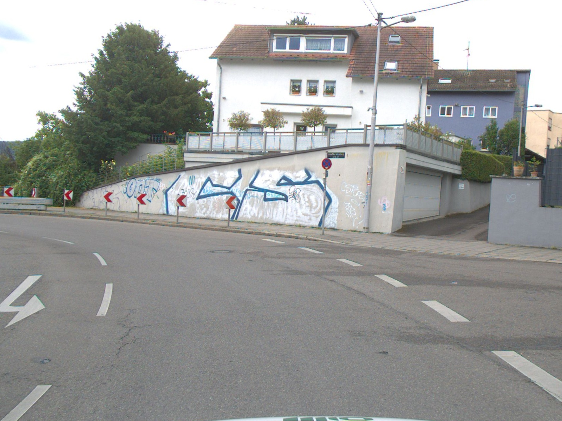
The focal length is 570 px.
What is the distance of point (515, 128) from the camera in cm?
4724

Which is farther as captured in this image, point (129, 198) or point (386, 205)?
point (129, 198)

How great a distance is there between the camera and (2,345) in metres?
6.30

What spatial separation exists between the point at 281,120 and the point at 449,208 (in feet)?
32.2

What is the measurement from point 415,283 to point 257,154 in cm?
1824

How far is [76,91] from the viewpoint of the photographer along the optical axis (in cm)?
3623

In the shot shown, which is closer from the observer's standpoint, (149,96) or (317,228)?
(317,228)

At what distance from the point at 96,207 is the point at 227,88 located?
425 inches

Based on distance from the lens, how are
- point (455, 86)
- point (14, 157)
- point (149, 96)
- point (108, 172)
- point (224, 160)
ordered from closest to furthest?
point (224, 160) < point (149, 96) < point (108, 172) < point (455, 86) < point (14, 157)

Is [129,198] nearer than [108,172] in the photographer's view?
Yes

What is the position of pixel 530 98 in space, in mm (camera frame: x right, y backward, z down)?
(24509, -55018, -10481)

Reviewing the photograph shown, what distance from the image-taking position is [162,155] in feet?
122

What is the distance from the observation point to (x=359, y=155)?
23.6 metres

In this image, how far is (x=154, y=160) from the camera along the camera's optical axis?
3391 cm

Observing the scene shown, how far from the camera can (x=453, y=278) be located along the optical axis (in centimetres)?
1116

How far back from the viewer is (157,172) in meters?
33.2

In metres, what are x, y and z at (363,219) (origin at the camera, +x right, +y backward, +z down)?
(3.36, -23.11, 0.33)

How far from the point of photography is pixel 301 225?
25.2 metres

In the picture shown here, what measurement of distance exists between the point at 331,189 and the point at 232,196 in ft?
19.7

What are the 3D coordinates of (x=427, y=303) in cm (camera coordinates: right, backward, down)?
(221, -848, 134)

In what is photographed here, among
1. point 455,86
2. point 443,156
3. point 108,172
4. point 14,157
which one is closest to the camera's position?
point 443,156

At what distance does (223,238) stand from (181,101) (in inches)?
821

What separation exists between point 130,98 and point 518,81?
36.0m
